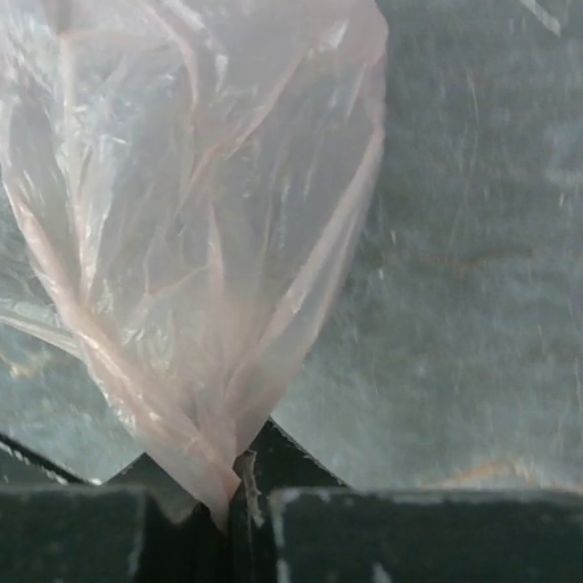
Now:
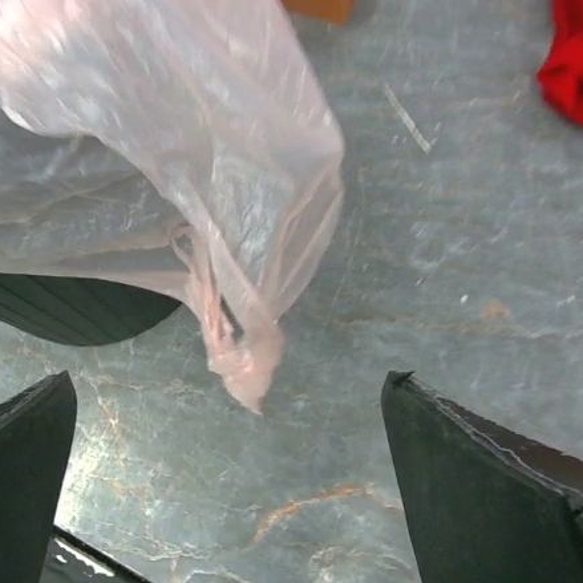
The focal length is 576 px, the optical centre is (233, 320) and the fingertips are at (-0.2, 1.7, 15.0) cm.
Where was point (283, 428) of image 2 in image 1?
[402, 399]
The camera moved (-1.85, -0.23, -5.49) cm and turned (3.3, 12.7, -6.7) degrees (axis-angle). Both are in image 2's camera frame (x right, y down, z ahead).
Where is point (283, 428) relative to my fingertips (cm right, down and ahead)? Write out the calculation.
Match in image 1: (402, 399)
Lens distortion: small
With the camera's turn undone = (402, 399) rotated by (-3.3, -12.7, 6.7) degrees = (259, 441)
Parallax in x = 259 - 283 = -24 px
Pixels from centre = 259 - 233 = 26 px
Depth = (focal length * move right - pixels from centre * move ahead) / parallax = (576 * (-1.85) - 26 * (-5.49)) / (-24) = (-1065.6 - (-142.74)) / (-24) = -922.86 / (-24) = 38.5 cm
Right of the camera = (x - centre x) * depth / focal length = (283 - 233) * 38.5 / 576 = 3.3 cm
Down from the camera = (y - centre y) * depth / focal length = (428 - 320) * 38.5 / 576 = 7.2 cm
From the fingertips = (right, down, depth) - fingertips = (3.3, 7.2, 38.5) - (-0.2, 1.7, 15.0) = (3.5, 5.5, 23.5) cm
Is that point where the fingertips would close? no
